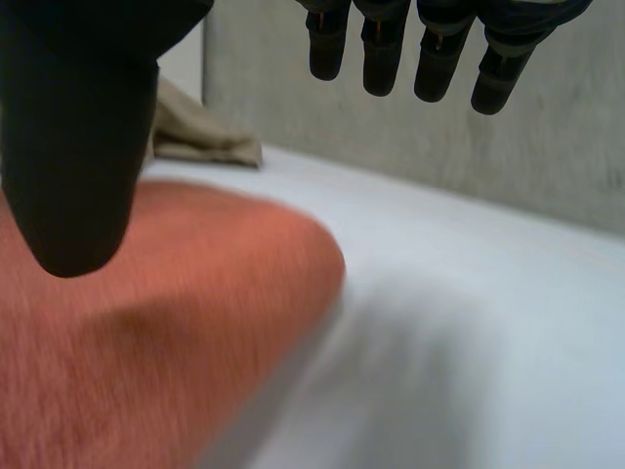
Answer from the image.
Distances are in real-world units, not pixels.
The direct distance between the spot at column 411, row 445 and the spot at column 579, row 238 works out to 46.2 cm.
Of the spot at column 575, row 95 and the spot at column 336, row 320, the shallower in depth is the spot at column 336, row 320.
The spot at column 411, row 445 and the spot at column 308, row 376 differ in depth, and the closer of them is the spot at column 411, row 445.
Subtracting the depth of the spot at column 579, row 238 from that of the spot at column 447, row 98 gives 7.8 cm.
